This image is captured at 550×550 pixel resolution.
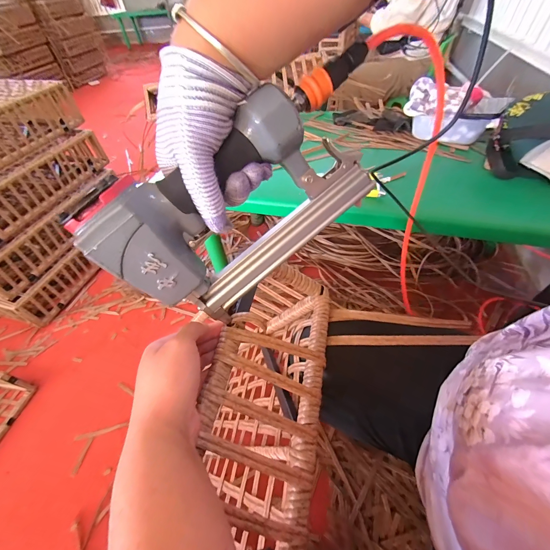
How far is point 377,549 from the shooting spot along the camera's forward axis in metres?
0.593

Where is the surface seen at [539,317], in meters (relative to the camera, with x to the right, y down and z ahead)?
(0.189, 0.030, 0.189)

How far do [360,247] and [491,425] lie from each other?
0.993 metres

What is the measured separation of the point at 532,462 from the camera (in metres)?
0.145

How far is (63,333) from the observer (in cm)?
106.1

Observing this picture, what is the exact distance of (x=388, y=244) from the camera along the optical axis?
1090mm

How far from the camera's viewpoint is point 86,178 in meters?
1.127

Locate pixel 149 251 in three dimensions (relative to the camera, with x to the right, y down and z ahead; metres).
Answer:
(-0.097, -0.018, 0.205)

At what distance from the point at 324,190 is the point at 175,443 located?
0.240 meters

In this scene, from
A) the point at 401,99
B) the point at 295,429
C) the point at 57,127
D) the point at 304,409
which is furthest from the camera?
the point at 401,99

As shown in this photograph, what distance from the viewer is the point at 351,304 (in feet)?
3.266

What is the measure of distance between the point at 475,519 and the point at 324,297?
256 millimetres

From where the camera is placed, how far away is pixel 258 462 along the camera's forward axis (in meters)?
0.234

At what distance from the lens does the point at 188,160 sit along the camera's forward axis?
188 millimetres

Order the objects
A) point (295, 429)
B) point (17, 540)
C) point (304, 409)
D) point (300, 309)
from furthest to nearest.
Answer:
point (17, 540)
point (300, 309)
point (304, 409)
point (295, 429)

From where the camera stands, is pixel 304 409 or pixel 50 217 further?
pixel 50 217

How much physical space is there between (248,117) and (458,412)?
0.286 m

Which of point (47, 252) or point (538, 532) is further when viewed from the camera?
point (47, 252)

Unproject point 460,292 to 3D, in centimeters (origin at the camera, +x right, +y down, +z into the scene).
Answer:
(68.8, 6.3, 97.9)

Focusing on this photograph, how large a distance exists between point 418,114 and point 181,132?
72.5cm

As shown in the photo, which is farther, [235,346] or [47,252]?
[47,252]

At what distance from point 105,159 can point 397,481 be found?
1.588 meters

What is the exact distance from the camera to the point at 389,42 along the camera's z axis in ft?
4.334
